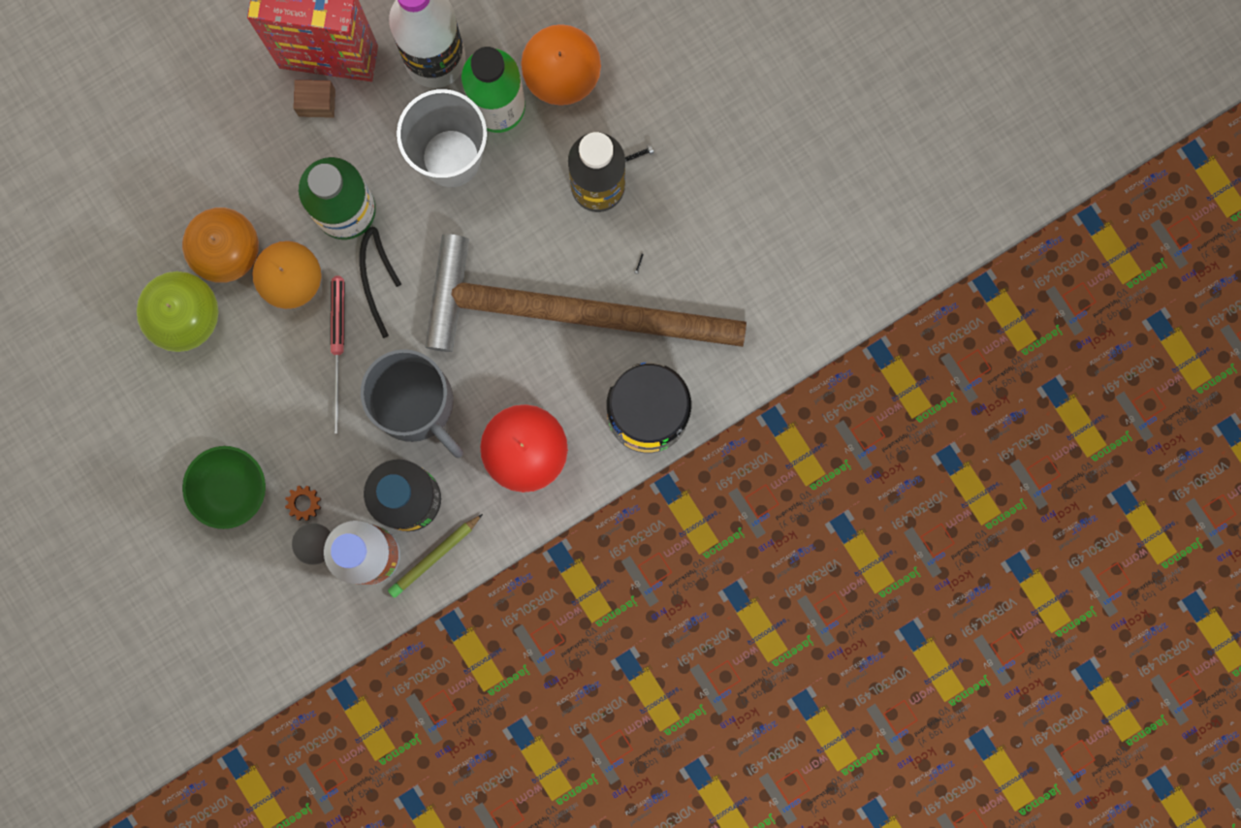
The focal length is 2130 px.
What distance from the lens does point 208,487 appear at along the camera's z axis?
80.16 inches

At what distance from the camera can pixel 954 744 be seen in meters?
2.628

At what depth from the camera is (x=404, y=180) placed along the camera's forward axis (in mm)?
2067

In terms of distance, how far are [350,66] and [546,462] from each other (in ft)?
1.388

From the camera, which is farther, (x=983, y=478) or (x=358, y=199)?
(x=983, y=478)

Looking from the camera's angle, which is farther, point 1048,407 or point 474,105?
point 1048,407

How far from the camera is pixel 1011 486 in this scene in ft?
8.714

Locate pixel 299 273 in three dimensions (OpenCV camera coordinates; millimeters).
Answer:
(-302, -132, 2002)

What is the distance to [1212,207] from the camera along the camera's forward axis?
8.816 feet

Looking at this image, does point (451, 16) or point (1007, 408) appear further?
point (1007, 408)

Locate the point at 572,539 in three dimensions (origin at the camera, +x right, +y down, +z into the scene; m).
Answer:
(-0.060, 0.156, 2.650)

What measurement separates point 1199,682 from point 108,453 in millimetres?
1378

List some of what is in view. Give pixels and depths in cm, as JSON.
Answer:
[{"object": "block", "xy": [314, 98], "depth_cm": 203.8}, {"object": "cup", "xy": [443, 137], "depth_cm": 206.6}]

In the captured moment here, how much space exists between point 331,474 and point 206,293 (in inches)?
8.22

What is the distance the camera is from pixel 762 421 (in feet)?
8.738

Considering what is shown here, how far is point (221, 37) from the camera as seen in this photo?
81.86 inches

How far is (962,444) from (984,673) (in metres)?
0.285

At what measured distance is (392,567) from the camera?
1.990 meters
